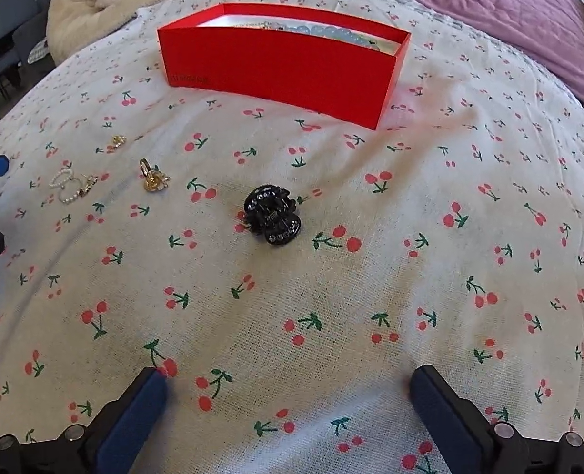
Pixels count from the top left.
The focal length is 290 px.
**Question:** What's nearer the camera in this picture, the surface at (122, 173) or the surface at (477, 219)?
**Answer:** The surface at (477, 219)

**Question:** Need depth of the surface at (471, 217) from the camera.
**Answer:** 13.2 cm

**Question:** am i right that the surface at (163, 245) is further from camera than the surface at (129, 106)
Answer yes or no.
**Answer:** No

